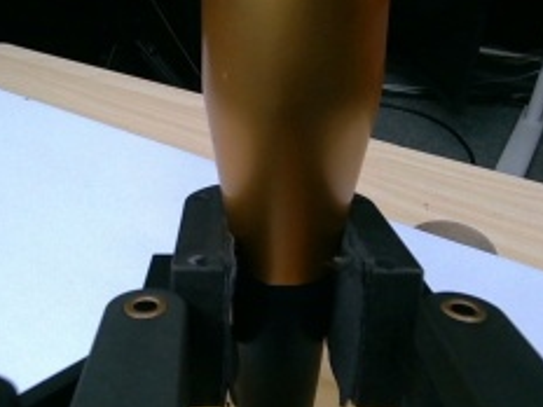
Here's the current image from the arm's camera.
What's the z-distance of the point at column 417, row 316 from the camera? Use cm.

7.3 centimetres

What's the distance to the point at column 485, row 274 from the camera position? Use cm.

25.6 centimetres

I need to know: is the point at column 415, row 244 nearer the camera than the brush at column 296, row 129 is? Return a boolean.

False

